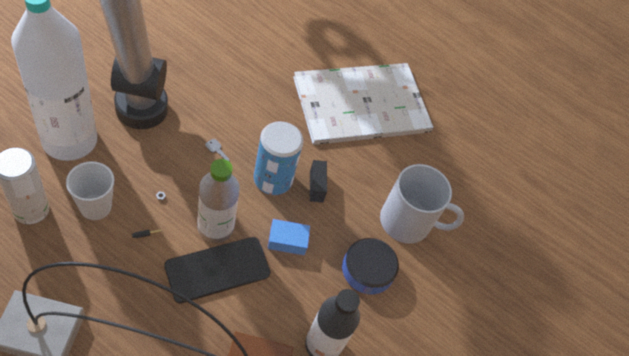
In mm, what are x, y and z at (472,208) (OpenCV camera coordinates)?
(275, 53, 1167)

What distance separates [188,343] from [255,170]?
0.967 feet

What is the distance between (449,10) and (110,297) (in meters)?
0.911

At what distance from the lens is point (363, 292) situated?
104.0 cm

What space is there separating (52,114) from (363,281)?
522 millimetres

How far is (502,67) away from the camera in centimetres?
136.5

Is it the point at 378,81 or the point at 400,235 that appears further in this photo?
the point at 378,81

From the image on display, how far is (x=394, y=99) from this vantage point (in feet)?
4.110

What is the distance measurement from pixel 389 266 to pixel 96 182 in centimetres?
47.1

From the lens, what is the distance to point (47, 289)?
0.966 meters

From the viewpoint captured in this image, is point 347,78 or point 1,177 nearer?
point 1,177

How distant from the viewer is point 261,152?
1034mm

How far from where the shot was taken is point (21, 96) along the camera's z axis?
113.2 centimetres

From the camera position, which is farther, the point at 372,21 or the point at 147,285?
the point at 372,21

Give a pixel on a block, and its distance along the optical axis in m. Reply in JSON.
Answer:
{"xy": [318, 181], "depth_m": 1.100}

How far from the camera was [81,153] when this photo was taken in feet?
3.543

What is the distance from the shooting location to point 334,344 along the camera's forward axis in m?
0.907

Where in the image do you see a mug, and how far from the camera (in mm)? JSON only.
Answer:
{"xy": [422, 196], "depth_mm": 1130}

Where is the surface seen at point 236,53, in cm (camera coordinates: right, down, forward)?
(-14.6, -23.4, 126.4)
